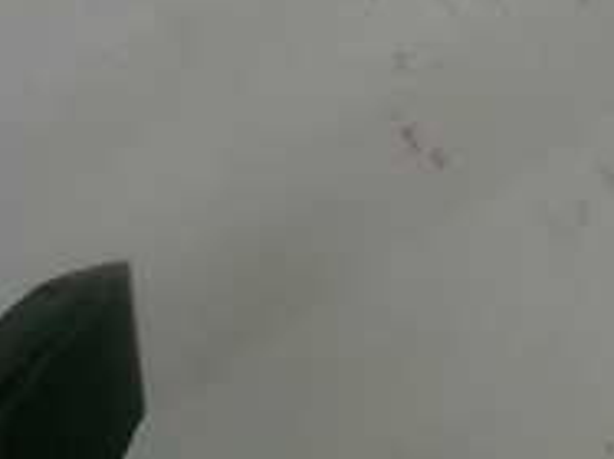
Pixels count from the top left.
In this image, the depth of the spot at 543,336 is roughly 20 cm.
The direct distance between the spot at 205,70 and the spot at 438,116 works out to 6 cm.
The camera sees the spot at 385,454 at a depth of 19 cm.
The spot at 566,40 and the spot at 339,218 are 8 cm apart.
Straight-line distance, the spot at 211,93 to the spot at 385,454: 11 cm.
